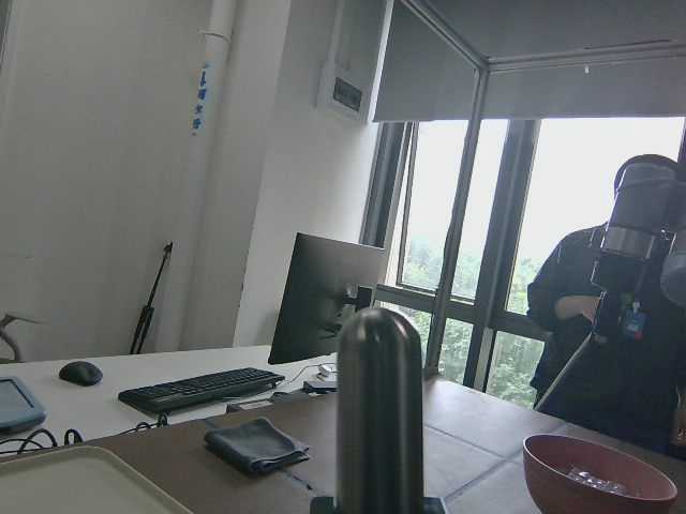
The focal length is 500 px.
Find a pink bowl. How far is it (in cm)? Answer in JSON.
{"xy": [549, 495], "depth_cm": 65.3}
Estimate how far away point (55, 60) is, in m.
2.350
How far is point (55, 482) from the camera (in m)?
0.590
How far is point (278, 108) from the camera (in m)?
2.545
